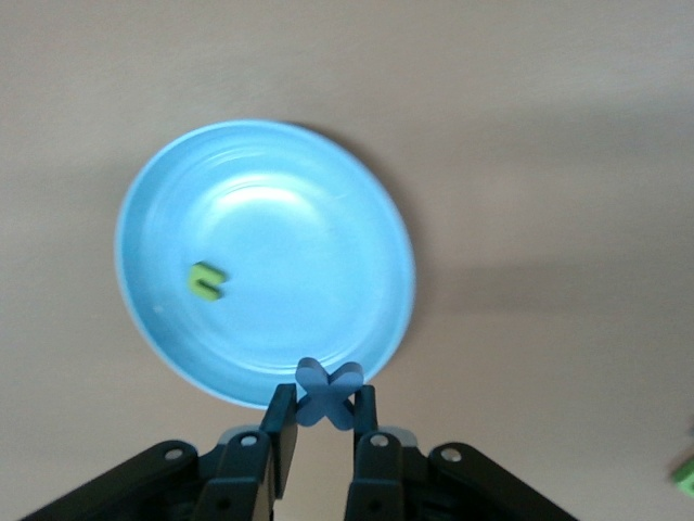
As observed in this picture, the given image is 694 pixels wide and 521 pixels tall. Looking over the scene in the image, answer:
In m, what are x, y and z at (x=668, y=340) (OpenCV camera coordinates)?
(0.213, 0.050, 0.278)

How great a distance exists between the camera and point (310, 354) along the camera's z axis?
1.010ft

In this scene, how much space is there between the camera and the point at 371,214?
0.266m

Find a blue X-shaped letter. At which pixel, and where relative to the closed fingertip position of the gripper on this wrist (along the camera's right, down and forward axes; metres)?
[326, 393], offset (0.002, -0.017, -0.017)

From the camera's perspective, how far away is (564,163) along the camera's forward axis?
252mm

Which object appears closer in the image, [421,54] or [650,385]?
[421,54]

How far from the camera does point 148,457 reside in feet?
0.355

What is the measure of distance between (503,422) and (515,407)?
16 millimetres

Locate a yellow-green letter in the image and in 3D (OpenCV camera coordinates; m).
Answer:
(205, 282), at (-0.104, 0.013, 0.300)

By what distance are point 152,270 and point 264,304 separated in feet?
0.273

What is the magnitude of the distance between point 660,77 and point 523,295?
0.146 m

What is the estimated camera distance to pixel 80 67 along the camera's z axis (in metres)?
0.273

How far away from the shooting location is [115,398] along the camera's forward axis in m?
0.356

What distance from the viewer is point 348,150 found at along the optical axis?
0.874 ft

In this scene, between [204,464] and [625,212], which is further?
[625,212]

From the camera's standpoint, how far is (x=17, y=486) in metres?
0.407

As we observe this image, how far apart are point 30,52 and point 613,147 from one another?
37.3cm

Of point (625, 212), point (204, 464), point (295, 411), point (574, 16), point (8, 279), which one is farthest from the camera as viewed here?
point (8, 279)

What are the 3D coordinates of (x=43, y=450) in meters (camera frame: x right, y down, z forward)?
(-0.285, 0.173, 0.387)
